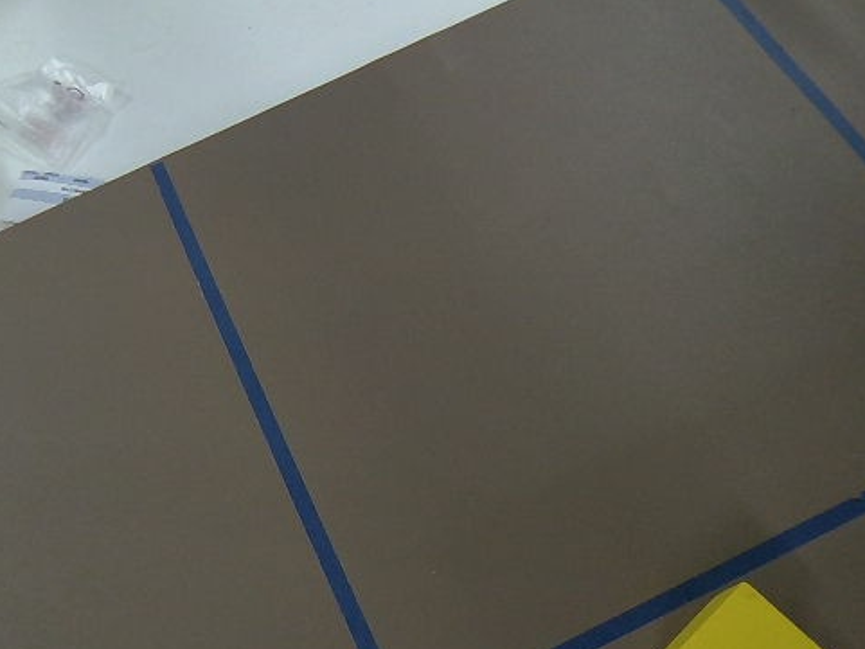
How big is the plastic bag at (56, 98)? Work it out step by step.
True span: about 9.6 cm
Opposite edges: (22, 154), (77, 65)
Span in pixels = sqrt((77 - 22)^2 + (154 - 65)^2) = 105 px
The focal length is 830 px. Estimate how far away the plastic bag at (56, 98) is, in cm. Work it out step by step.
Depth = focal length * true span / span in pixels = 830 * 9.6 / 105 = 75.9 cm
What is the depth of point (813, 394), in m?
0.462
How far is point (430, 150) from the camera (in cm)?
55.1
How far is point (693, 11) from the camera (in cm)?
56.4
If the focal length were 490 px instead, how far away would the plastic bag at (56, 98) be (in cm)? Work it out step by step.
Depth = focal length * true span / span in pixels = 490 * 9.6 / 105 = 44.8 cm
